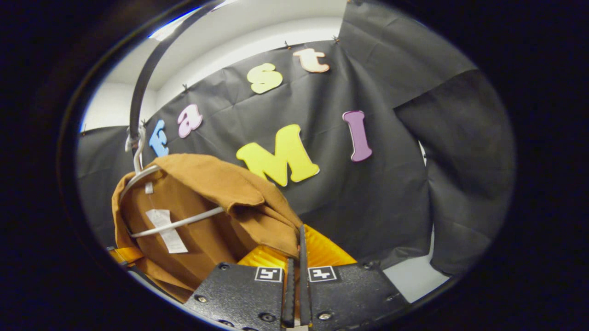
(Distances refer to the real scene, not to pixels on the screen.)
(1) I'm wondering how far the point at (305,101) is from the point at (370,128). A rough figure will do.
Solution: About 38 cm.
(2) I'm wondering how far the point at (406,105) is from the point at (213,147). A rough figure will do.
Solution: About 104 cm.
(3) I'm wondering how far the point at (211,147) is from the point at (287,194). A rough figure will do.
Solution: About 49 cm.
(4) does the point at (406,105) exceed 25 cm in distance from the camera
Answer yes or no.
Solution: Yes.
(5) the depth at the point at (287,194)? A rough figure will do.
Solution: About 70 cm.
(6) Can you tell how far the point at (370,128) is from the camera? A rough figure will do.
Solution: About 68 cm.
